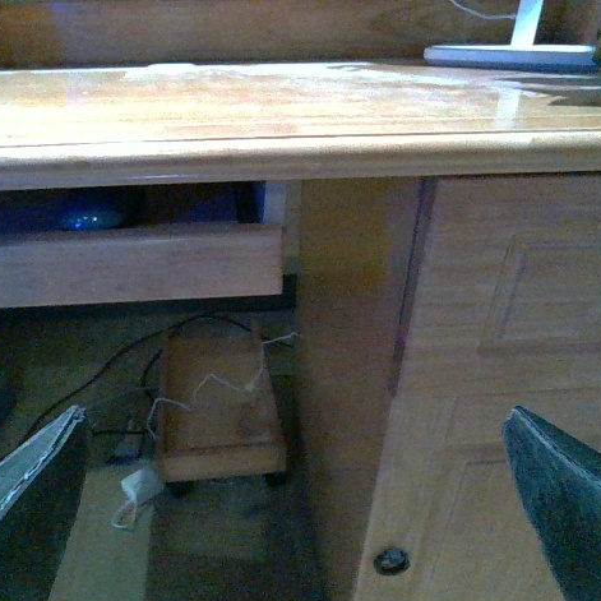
The pull-out tray at (60, 267): left or right of the hand? Left.
By how much should the gripper move forward to bring its tips level with the pull-out tray at (60, 267) in centimeters? Round it. 23 cm.
